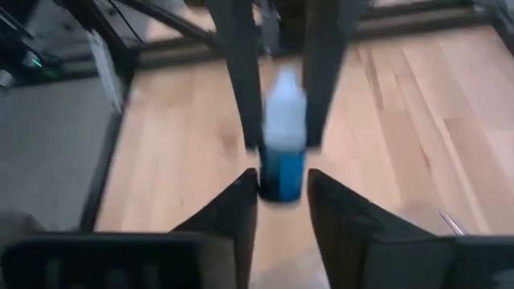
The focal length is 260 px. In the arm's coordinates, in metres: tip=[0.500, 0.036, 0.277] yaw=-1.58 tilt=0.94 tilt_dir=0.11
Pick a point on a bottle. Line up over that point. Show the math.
Bottle: at (284, 128)
Going straight down, the gripper lands at: (281, 186)
Offset right in the picture ≈ 0.004 m
Offset up in the picture ≈ 0.007 m
Picture right, in the arm's axes = (cos(yaw), sin(yaw)) = (cos(-1.58), sin(-1.58)) = (-0.009, -1.000)
Picture up, in the arm's axes = (-sin(yaw), cos(yaw)) = (1.000, -0.009)
Move = offset right × picture right + offset up × picture up = 0.004 × (-0.009, -1.000) + 0.007 × (1.000, -0.009) = (0.007, -0.004) m
New position = tip + move = (0.500, 0.036) + (0.007, -0.004) = (0.507, 0.032) m
Length of the move = √(0.007² + (-0.004)²) = 0.008 m
Lined up before the move (within 0.02 m)? 0.008 < 0.02, so yes
